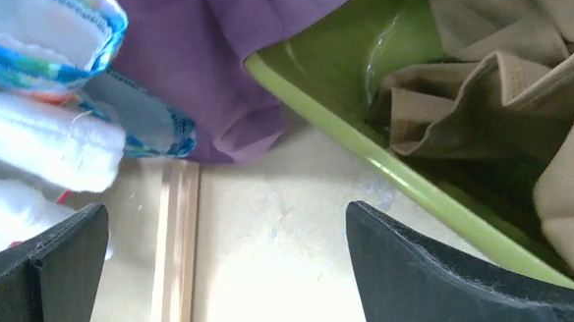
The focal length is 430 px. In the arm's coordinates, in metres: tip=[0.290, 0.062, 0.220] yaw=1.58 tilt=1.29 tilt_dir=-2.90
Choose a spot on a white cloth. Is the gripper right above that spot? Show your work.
White cloth: pixel (50, 140)
Going straight down, the gripper lands at: (413, 256)
Offset right in the picture ≈ -0.033 m
Offset up in the picture ≈ 0.018 m
Picture right, in the arm's axes = (cos(yaw), sin(yaw)) = (cos(1.58), sin(1.58)) = (-0.009, 1.000)
Picture up, in the arm's axes = (-sin(yaw), cos(yaw)) = (-1.000, -0.009)
Move = offset right × picture right + offset up × picture up = -0.033 × (-0.009, 1.000) + 0.018 × (-1.000, -0.009) = (-0.018, -0.033) m
Goal = tip + move = (0.290, 0.062) + (-0.018, -0.033) = (0.272, 0.029) m
Length of the move = √((-0.018)² + (-0.033)²) = 0.038 m
Lined up (within 0.02 m)? 0.038 ≥ 0.02, so no
